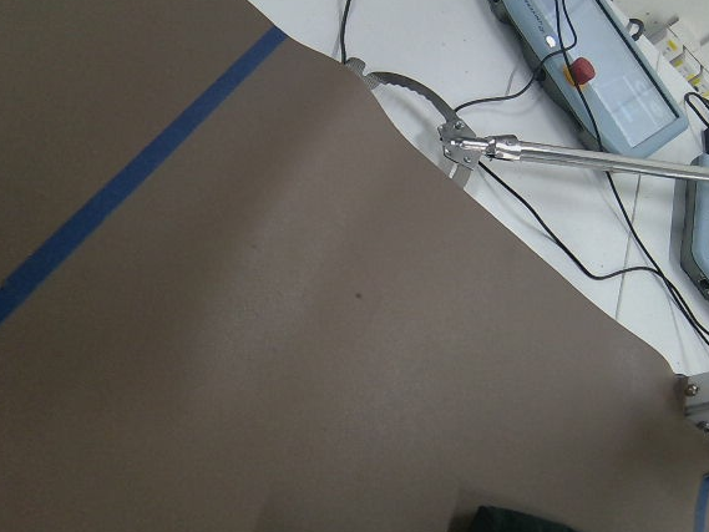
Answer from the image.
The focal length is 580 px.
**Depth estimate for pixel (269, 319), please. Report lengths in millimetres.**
269 mm

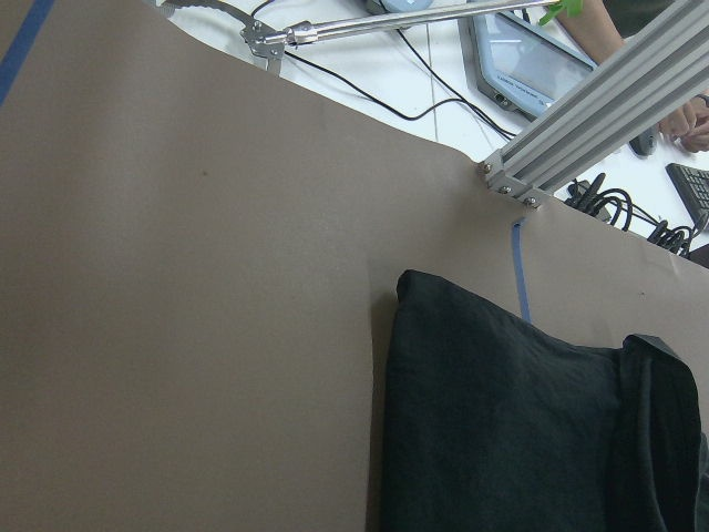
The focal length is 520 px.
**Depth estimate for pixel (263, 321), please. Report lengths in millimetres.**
310 mm

